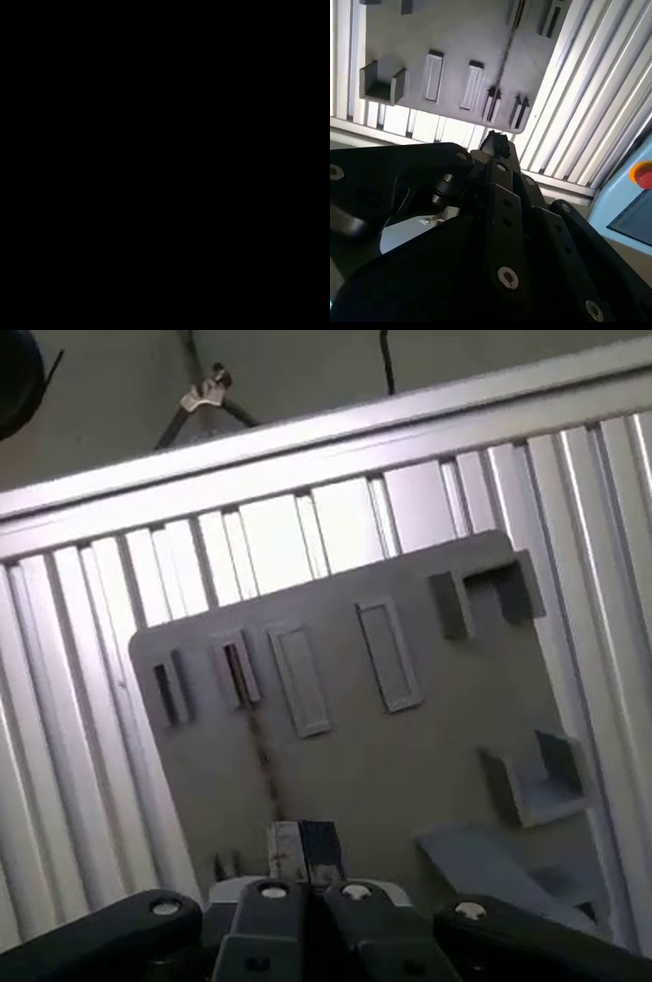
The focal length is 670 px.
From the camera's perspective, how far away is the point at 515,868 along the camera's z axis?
293 millimetres

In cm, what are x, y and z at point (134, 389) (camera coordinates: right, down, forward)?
(-32.7, -45.6, 110.0)

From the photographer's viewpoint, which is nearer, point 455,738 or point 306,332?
point 455,738

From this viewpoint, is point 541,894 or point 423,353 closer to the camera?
point 541,894

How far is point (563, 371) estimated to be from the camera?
36.5 cm

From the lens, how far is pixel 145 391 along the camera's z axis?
1102mm

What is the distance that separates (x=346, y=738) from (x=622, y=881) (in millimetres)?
170

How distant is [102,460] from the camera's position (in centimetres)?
110.4

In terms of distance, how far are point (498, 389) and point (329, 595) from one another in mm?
142

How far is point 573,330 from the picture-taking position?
117.6 cm

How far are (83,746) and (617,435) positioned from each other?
32.8 centimetres

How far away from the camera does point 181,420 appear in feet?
3.35

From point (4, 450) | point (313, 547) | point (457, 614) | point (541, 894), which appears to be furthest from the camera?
point (4, 450)

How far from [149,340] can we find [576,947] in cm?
119.8

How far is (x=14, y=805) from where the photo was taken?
13.36 inches

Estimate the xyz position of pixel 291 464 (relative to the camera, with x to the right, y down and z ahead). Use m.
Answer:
(-0.019, -0.101, 0.350)

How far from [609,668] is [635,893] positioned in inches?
4.80

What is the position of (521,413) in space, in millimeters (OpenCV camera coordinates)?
(103, -129, 365)

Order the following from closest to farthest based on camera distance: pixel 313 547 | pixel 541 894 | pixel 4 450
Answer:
pixel 541 894, pixel 313 547, pixel 4 450

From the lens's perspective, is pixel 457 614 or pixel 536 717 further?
pixel 536 717

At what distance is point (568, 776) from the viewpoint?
1.116 ft

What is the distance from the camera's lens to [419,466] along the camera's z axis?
0.36 meters

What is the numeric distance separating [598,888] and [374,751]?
14.1 centimetres
